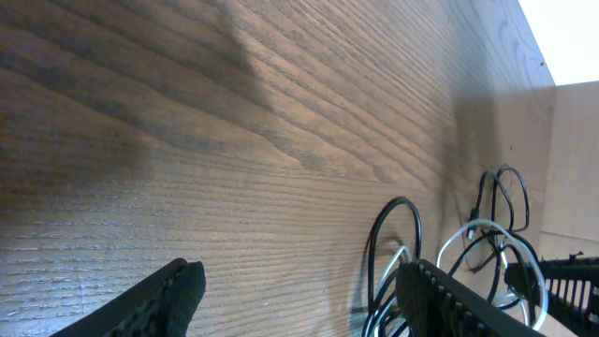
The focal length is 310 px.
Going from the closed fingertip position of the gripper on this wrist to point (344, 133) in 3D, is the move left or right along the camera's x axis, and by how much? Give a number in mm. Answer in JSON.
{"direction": "right", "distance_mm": 32}

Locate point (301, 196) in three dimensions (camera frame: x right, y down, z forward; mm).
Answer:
(0, 18, 196)

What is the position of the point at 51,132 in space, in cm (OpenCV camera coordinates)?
(-9.0, -1.3, 10.8)

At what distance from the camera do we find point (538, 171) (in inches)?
29.39

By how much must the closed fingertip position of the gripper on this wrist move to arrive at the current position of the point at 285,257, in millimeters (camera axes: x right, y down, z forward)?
(-9, 22, 94)

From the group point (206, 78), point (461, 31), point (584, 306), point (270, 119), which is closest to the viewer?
point (206, 78)

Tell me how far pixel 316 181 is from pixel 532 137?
0.688 metres

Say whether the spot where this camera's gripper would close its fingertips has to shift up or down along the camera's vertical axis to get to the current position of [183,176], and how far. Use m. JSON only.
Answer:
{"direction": "up", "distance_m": 0.030}

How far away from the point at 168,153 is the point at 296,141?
78 mm

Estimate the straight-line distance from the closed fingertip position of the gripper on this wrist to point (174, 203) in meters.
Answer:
0.075

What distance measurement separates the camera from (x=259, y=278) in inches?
6.96

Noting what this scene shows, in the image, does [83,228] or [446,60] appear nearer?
[83,228]

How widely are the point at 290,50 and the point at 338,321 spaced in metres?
0.197

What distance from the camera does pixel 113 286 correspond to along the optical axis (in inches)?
4.92

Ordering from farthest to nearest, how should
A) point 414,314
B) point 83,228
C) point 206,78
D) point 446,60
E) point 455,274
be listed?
point 455,274 > point 446,60 > point 206,78 > point 83,228 > point 414,314

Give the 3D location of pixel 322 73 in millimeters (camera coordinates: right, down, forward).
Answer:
(13, -63, 201)

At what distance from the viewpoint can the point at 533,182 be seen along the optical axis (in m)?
0.708

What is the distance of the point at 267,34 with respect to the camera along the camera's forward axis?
169 mm

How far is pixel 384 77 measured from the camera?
252mm

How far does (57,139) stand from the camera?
10.9 cm

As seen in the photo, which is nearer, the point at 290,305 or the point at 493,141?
the point at 290,305

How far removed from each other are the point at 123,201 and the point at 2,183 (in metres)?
0.037

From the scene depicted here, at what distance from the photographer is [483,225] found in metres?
0.454

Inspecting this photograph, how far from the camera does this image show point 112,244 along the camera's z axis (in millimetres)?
124

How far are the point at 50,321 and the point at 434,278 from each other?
13.5cm

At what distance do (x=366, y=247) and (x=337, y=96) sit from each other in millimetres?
124
